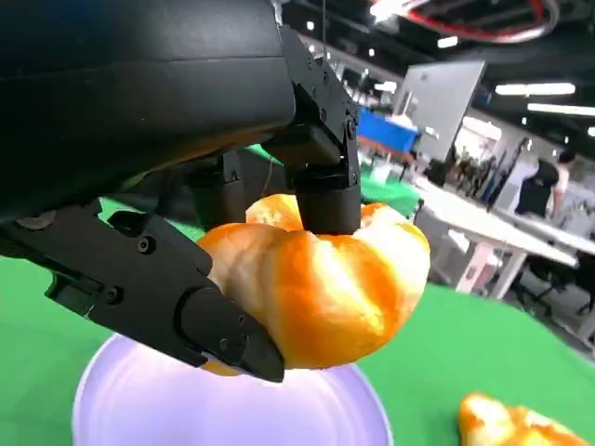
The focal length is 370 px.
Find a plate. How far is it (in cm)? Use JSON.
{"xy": [140, 409], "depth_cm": 22.1}
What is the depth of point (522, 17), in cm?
443.5
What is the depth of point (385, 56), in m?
5.50
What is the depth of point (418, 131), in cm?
110.7
